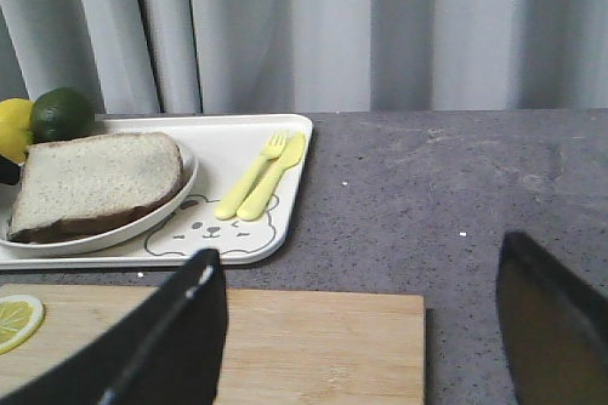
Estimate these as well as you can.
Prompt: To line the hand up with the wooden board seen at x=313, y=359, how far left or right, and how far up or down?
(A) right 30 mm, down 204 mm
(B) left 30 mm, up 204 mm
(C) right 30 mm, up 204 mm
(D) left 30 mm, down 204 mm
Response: (D) left 30 mm, down 204 mm

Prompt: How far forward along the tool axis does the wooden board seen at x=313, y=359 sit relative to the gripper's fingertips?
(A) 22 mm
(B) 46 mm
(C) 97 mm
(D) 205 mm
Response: (D) 205 mm

